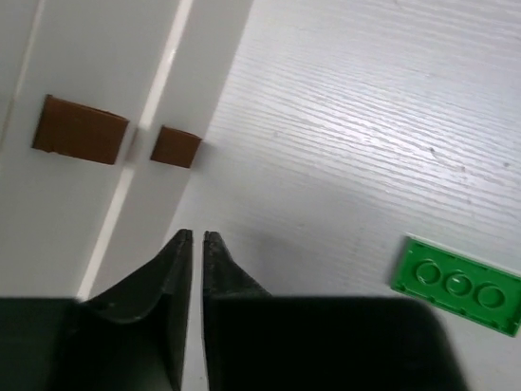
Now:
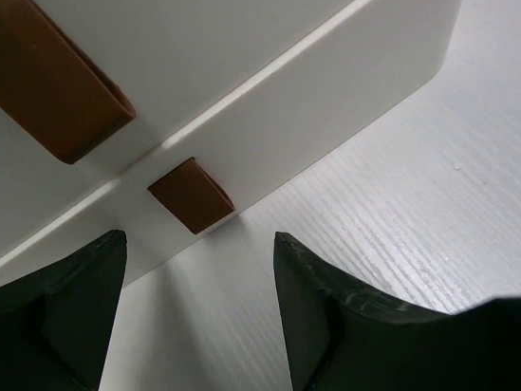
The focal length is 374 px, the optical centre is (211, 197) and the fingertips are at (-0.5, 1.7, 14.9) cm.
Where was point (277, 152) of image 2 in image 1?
[200, 88]
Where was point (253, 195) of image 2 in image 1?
[205, 122]
